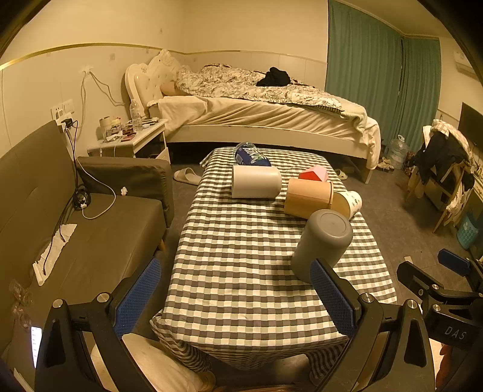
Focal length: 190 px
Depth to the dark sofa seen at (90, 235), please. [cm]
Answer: ~55.3 cm
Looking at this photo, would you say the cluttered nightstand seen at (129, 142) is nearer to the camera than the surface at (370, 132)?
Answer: yes
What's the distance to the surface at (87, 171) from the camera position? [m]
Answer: ~0.701 m
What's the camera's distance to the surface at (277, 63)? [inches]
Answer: ~80.7 in
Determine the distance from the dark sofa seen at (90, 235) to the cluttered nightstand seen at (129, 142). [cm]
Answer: ~54.0 cm
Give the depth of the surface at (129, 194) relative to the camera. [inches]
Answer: ~29.9 in
